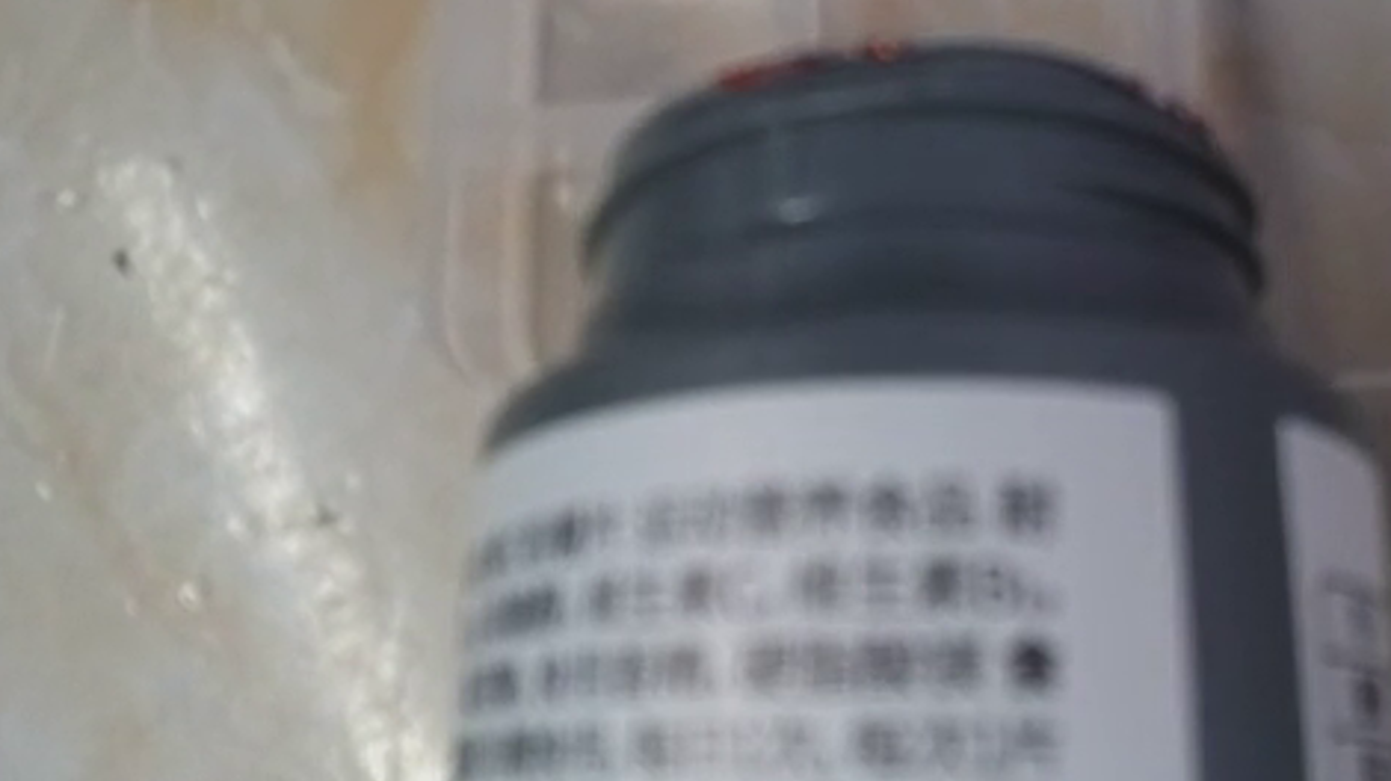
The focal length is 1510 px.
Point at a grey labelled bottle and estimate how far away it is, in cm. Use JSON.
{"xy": [930, 554], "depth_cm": 6.0}
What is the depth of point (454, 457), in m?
0.15
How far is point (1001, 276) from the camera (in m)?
0.07
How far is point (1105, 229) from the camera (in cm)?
7.5
